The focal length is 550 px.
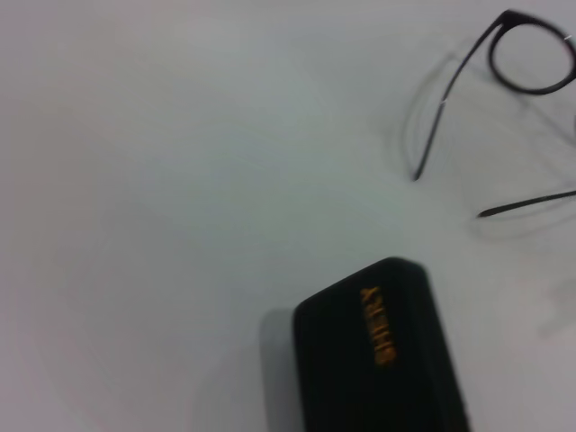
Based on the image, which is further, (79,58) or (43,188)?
(79,58)

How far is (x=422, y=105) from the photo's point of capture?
1.255 ft

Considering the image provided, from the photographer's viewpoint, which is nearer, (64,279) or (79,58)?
(64,279)

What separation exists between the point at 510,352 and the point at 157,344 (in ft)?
0.607

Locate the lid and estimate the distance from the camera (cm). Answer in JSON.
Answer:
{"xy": [378, 369], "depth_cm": 19.9}

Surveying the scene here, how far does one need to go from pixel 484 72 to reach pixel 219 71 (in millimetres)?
208

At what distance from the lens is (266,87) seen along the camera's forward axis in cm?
35.3

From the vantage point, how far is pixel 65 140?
29.4 cm

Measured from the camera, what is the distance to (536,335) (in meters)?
0.305

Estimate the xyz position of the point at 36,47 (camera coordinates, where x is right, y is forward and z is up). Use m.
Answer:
(-0.143, 0.322, 0.100)

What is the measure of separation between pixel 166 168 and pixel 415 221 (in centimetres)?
14.7

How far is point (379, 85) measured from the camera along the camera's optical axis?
15.04 inches

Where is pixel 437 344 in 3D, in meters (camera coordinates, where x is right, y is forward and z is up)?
(0.053, 0.188, -0.043)

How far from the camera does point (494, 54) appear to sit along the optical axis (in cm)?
43.7

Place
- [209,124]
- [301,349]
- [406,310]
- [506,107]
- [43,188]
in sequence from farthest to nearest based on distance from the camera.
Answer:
[506,107], [209,124], [43,188], [301,349], [406,310]

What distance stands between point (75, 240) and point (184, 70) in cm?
13.4

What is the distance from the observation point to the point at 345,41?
0.397m

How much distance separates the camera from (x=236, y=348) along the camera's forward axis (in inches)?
10.12
